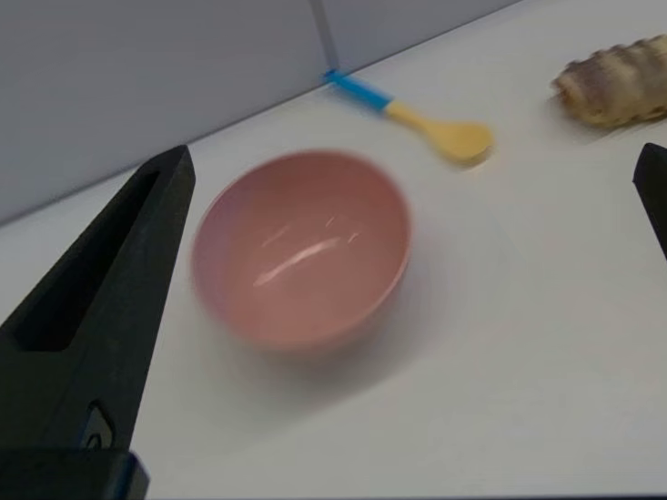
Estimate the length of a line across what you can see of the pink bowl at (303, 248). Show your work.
Real size ≈ 14.7 cm
Edges: (230, 332), (374, 164)
Size in pixels = √((374 − 230)² + (332 − 164)²) = 221 px
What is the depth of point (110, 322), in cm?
7.9
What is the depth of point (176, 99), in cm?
52.8
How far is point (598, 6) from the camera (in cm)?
58.8
